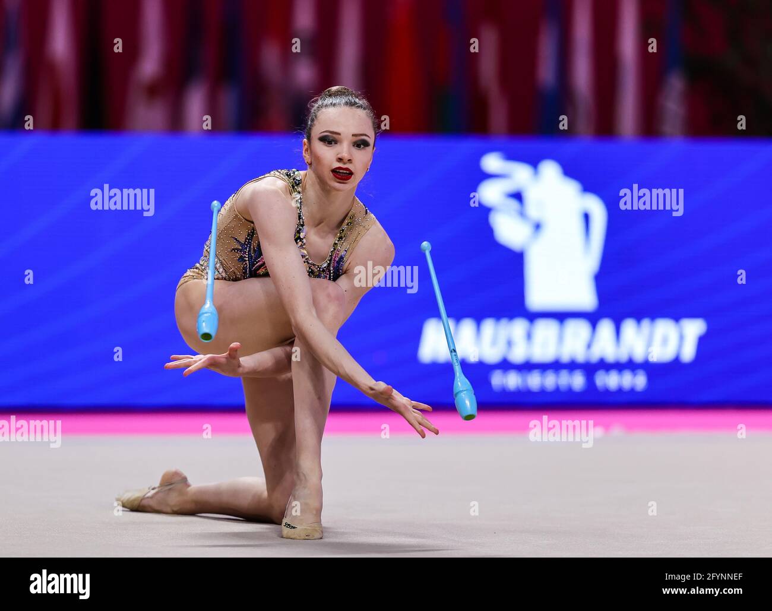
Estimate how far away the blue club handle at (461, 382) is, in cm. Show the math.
Endpoints: (427, 241), (467, 420)
Physical span ≈ 39.4 cm
Span in pixels = sqrt((467 - 427)^2 + (420 - 241)^2) = 183 px
Focal length ≈ 2230 px
Distance from the camera = focal length * physical span / span in pixels = 2230 * 39.4 / 183 = 480.1 cm
